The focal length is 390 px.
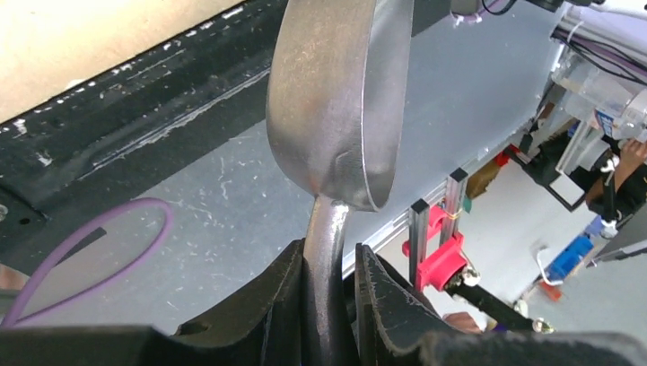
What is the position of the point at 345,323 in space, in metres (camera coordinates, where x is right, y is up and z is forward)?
(0.007, -0.040, 0.108)

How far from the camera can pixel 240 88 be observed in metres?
0.354

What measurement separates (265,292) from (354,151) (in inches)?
1.80

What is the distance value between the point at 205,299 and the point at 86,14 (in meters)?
0.380

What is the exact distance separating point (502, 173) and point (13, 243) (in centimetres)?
298.1

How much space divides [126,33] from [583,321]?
319.1 centimetres

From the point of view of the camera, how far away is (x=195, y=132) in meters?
0.354

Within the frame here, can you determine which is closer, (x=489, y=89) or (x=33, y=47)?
(x=33, y=47)

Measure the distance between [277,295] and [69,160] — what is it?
289mm

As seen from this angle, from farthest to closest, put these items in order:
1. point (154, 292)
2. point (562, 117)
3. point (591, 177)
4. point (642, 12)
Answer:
point (591, 177) → point (562, 117) → point (154, 292) → point (642, 12)

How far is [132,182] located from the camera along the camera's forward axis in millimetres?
349

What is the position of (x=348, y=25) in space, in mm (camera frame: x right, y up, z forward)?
(7, 44, 108)

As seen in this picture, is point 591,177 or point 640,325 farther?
point 640,325

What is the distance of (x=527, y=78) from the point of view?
0.731m

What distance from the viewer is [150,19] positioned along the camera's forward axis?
0.282m

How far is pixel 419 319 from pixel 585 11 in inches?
30.28

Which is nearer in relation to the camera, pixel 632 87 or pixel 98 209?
pixel 98 209

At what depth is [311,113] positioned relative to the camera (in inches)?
4.48

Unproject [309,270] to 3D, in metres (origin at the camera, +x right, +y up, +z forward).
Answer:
(-0.004, -0.026, 0.116)

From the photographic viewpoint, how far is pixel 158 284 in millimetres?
455

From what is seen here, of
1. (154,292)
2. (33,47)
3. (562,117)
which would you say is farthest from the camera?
(562,117)

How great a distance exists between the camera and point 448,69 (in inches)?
21.26

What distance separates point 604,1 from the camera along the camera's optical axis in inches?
12.68
